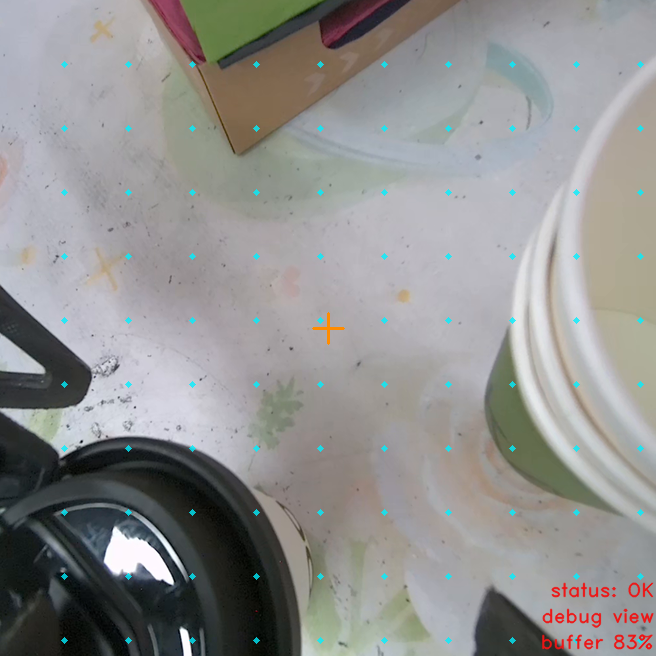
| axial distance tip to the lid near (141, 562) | 8 millimetres |
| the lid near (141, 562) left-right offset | 27 millimetres left |
